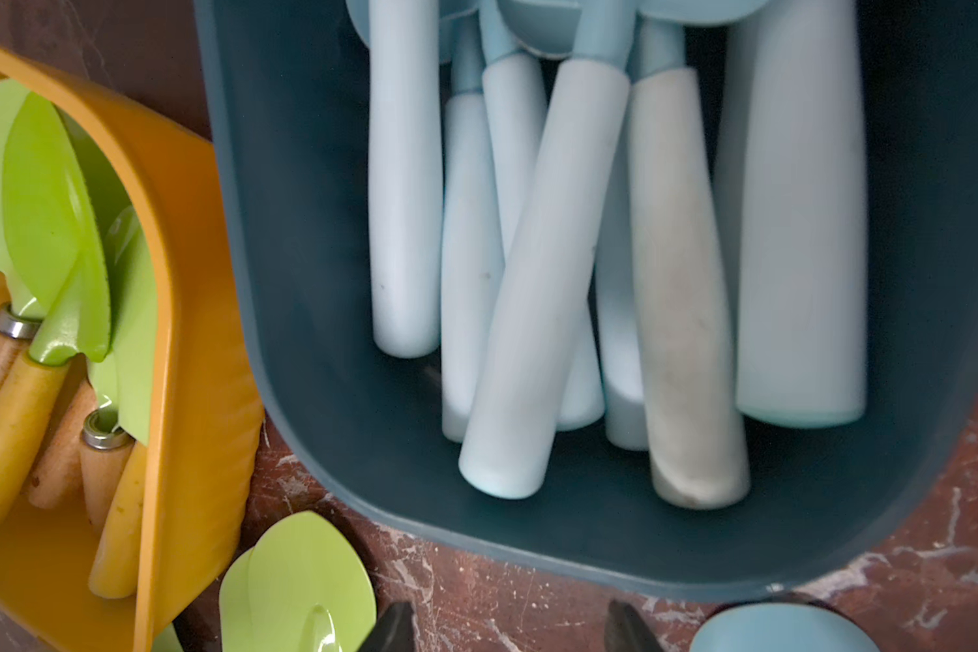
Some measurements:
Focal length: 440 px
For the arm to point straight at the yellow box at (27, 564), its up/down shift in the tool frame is 0.096 meters down.
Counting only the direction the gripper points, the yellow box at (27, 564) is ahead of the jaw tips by 0.094 meters.
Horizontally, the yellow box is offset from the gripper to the left.
